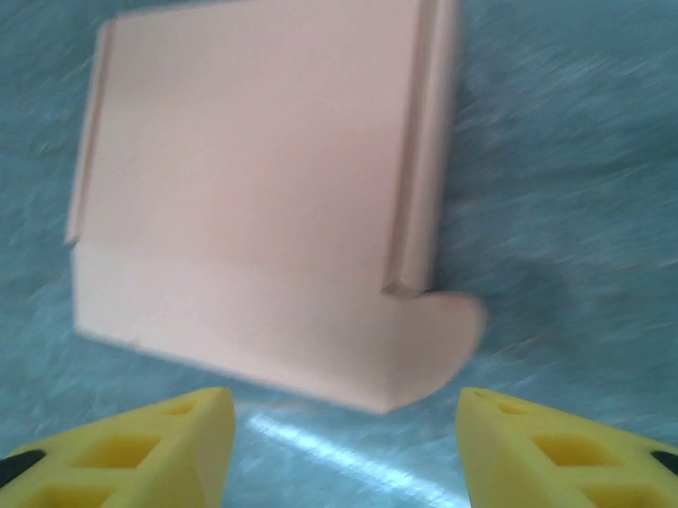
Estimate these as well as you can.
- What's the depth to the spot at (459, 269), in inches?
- 6.2 inches
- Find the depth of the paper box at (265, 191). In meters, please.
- 0.144 meters
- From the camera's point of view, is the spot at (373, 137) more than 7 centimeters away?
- yes
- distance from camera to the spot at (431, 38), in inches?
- 5.1 inches
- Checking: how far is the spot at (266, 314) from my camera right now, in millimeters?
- 143 millimeters
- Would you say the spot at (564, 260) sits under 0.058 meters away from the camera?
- no
